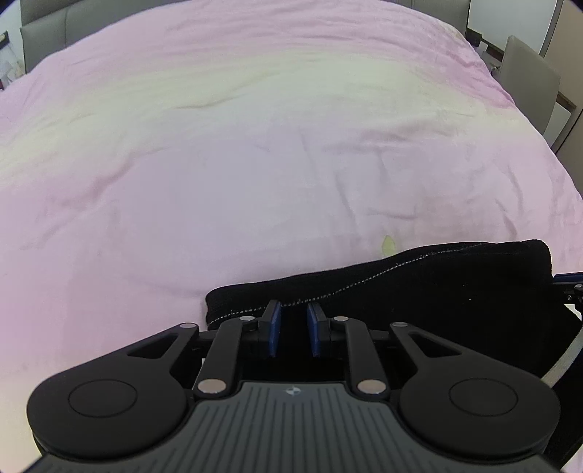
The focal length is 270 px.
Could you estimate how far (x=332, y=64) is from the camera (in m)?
0.378

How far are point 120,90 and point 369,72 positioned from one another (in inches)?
16.52

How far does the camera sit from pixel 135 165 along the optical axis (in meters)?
0.260

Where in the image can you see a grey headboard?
(54, 22)

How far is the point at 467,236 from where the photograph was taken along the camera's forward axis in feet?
0.781

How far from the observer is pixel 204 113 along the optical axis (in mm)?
307

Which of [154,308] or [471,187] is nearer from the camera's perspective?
[154,308]

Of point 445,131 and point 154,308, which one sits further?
point 445,131

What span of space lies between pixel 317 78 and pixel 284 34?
177 millimetres

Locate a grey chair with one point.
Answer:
[528,84]

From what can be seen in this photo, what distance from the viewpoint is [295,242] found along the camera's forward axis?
219mm

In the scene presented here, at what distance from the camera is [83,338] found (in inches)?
6.33

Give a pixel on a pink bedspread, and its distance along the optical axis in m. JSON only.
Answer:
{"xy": [254, 145], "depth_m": 0.277}

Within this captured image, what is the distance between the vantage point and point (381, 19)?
464mm

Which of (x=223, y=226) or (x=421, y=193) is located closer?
(x=223, y=226)

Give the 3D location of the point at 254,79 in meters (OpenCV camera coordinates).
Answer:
(-0.057, -0.237, 0.345)

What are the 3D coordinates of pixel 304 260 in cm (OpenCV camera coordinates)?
(0.9, 1.5, 21.1)

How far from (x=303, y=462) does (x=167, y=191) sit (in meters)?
0.255

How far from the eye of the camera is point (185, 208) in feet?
0.762

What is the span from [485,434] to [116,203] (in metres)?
0.307
